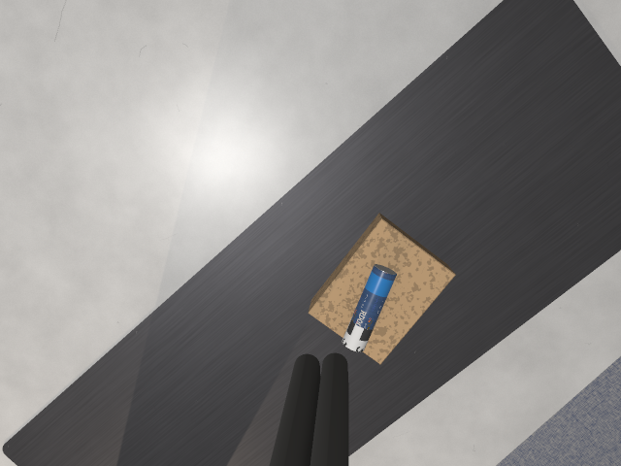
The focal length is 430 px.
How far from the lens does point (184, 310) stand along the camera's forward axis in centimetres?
38.0

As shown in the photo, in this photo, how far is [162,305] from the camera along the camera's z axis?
0.381 m

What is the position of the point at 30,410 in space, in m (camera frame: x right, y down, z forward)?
(-0.253, 0.161, 0.415)

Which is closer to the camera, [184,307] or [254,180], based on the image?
[254,180]

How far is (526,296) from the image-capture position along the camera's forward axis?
1.145 feet

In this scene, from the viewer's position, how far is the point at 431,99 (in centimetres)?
32.7

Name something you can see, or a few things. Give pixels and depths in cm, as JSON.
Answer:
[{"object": "battery", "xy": [369, 308], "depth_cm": 31.1}, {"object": "box", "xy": [402, 296], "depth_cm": 32.6}]

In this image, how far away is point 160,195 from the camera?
36.5 cm

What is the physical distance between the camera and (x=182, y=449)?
1.334 feet

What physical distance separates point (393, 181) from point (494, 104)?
0.097 metres

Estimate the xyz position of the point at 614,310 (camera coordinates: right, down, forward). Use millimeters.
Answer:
(260, 66, 346)

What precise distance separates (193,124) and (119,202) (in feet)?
0.295

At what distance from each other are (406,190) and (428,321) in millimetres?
114

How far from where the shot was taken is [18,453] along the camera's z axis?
0.422 meters

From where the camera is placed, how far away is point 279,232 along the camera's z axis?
1.176 feet

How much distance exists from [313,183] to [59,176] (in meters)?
0.208
